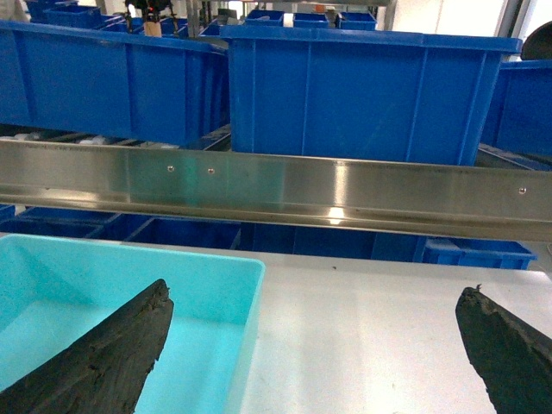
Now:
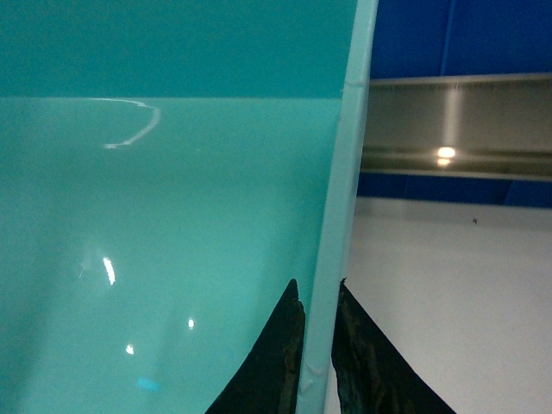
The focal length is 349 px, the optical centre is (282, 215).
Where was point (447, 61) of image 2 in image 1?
[305, 145]
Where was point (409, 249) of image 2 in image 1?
[286, 287]
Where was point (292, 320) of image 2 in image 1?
on the gripper
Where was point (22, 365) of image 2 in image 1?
out of view
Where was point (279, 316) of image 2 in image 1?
on the gripper
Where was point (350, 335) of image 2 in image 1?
on the gripper
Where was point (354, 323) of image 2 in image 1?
on the gripper
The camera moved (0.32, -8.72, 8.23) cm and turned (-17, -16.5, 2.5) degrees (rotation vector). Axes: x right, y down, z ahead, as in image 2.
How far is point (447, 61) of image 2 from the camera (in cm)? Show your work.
Match in image 1: (305, 145)
Lens distortion: small
Without the rotation = (305, 145) rotated by (17, 16.5, -2.5) degrees = (415, 13)
Parallax in y = 13 − 61 = -48 px
Pixels from centre = 13 − 215 = -202 px
Depth = (focal length × move down − pixels from centre × move ahead) / parallax = (349 × (-8.72) − (-202) × 8.23) / (-48) = (-3043.28 − (-1662.46)) / (-48) = -1380.82 / (-48) = 28.8 cm
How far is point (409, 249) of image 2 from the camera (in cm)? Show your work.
Match in image 1: (286, 287)
Lens distortion: small
Without the rotation = (286, 287) rotated by (17, 16.5, -2.5) degrees = (391, 180)
Parallax in y = 180 − 249 = -69 px
Pixels from centre = 180 − 215 = -35 px
Depth = (focal length × move down − pixels from centre × move ahead) / parallax = (349 × (-8.72) − (-35) × 8.23) / (-69) = (-3043.28 − (-288.05)) / (-69) = -2755.23 / (-69) = 39.9 cm
